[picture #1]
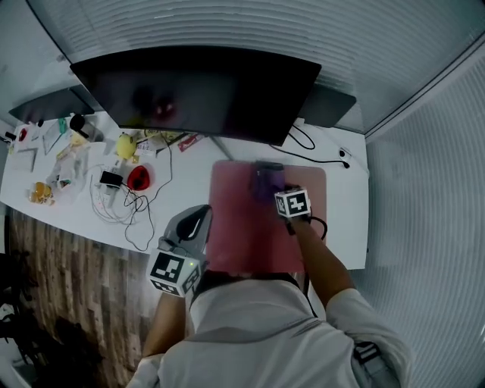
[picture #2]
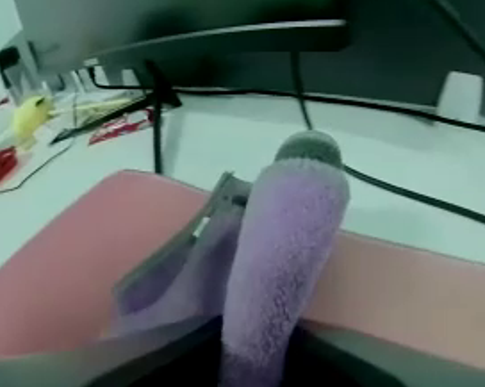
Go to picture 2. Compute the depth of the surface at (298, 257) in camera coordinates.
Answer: Around 3.0 inches
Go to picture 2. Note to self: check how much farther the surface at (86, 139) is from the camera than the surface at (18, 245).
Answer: Around 6.6 inches
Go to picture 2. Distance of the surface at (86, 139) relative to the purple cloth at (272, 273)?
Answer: Around 17.4 inches
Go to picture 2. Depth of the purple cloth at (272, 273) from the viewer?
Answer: Around 3.0 inches
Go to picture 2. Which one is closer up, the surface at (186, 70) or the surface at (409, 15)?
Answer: The surface at (409, 15)
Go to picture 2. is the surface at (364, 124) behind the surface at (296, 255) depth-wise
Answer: Yep
